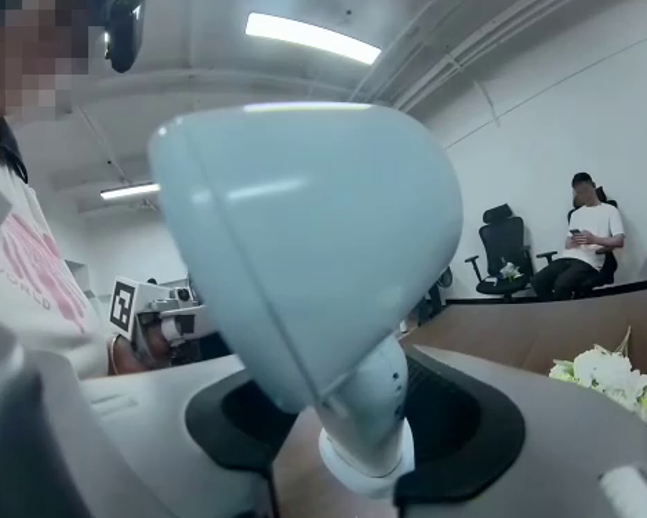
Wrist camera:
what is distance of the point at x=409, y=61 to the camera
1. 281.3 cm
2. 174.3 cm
2
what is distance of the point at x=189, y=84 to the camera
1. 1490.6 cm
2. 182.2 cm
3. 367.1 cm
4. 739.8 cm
2
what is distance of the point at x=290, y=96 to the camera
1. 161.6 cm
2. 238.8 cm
2
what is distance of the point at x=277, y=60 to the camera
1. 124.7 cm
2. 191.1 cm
2
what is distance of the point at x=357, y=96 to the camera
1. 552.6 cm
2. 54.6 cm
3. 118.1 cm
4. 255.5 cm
4
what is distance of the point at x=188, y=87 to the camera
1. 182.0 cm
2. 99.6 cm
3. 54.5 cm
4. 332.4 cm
1
